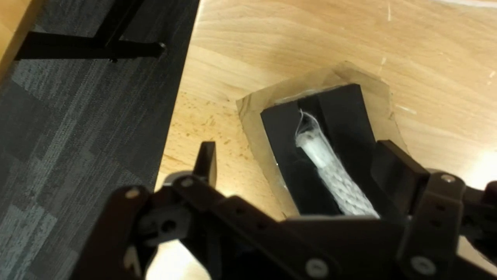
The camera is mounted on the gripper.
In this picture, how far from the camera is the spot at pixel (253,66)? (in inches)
Estimated at 9.5in.
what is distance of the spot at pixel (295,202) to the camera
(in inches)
Around 7.4in.
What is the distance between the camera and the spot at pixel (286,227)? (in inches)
About 3.2in.
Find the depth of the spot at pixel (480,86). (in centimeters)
Roughly 21.8cm from the viewpoint.
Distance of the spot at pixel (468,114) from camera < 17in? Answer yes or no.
yes
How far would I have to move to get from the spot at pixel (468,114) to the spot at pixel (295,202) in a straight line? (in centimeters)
Just about 15.9cm.
